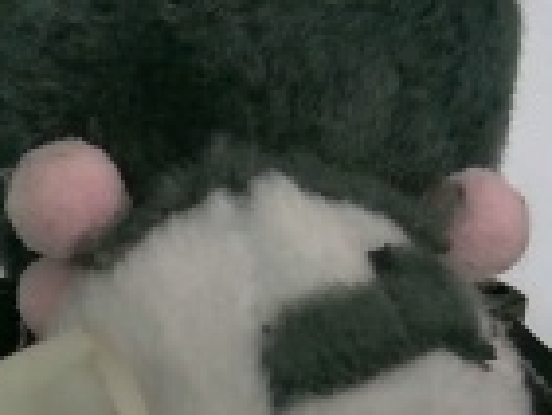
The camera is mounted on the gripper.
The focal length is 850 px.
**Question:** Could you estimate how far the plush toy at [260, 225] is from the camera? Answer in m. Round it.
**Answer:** Looks like 0.07 m.

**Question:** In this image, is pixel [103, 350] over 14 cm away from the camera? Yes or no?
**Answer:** No

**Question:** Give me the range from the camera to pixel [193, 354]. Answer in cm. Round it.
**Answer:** About 6 cm.

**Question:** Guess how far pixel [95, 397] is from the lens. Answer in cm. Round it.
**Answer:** Maybe 6 cm.

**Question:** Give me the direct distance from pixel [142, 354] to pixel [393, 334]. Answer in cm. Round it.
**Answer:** About 2 cm, straight-line.

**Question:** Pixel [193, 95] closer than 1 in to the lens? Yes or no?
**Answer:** No

